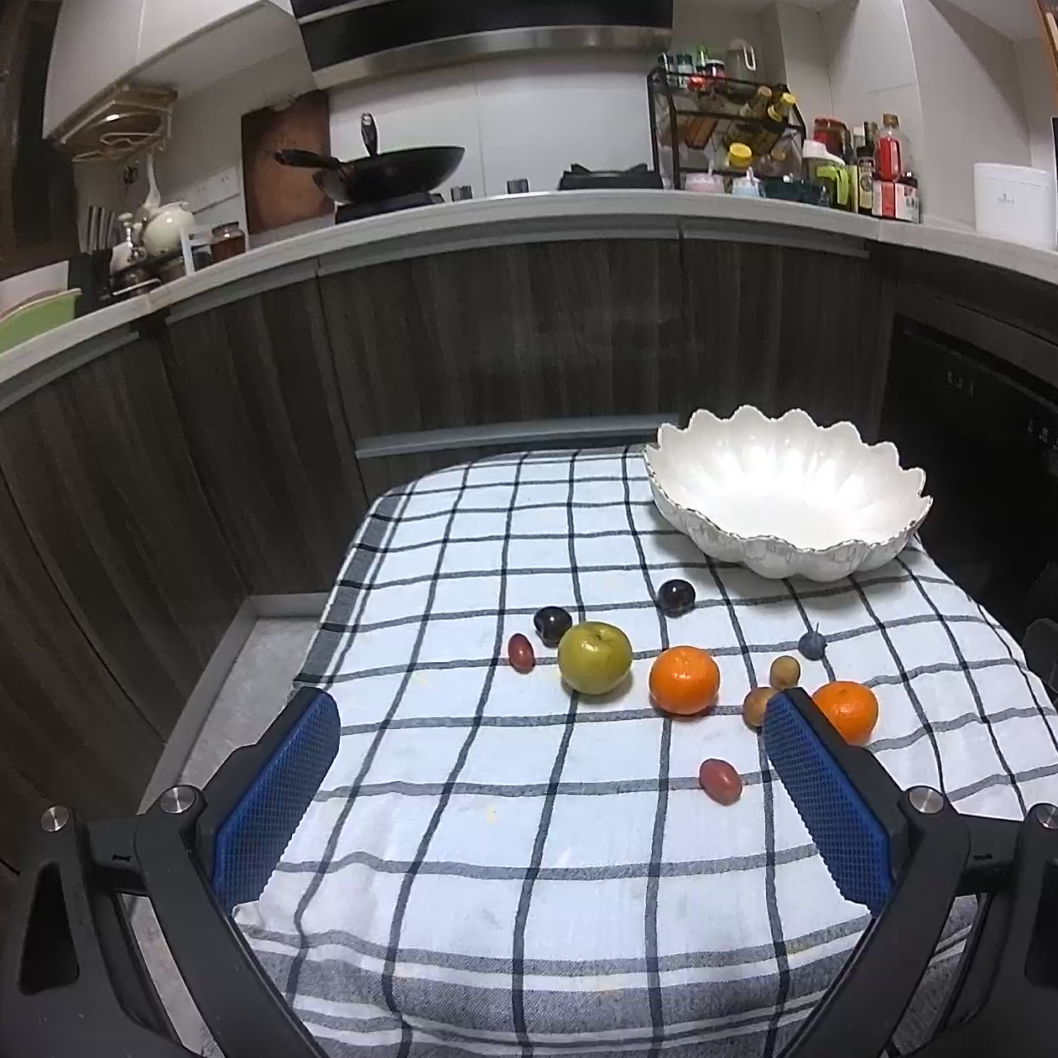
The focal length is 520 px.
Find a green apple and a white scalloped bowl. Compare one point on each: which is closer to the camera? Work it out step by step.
Green apple: pixel (596, 649), depth ≈ 31.5 cm
White scalloped bowl: pixel (783, 498), depth ≈ 51.6 cm
Compare the depths: 31.5 < 51.6
Closer: green apple
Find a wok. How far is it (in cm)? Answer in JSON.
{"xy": [382, 176], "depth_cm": 77.0}
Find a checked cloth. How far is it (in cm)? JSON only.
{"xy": [508, 869], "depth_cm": 23.2}
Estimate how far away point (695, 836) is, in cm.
23.8
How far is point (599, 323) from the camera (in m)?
0.780
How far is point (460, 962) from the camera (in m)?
0.185
